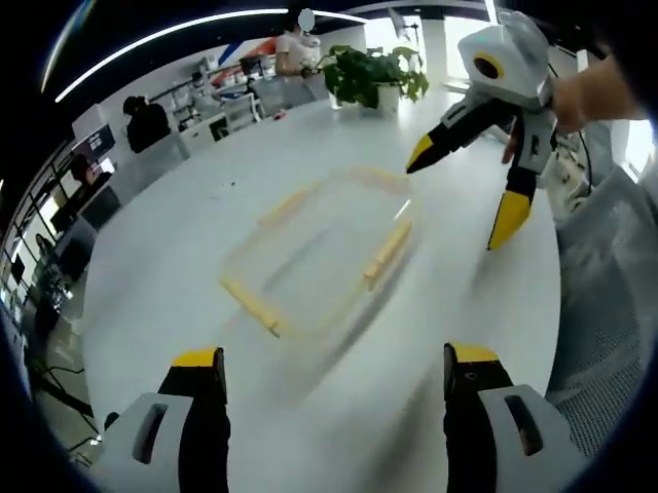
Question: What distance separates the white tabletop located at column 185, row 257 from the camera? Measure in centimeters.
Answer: 28 cm

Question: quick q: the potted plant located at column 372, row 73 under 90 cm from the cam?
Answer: yes

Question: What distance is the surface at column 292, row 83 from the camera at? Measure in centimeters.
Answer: 122 cm

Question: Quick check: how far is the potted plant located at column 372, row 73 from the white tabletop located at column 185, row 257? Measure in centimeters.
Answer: 69 cm

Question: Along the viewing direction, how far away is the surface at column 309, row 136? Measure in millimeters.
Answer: 570 mm

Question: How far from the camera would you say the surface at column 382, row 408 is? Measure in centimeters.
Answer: 13 cm

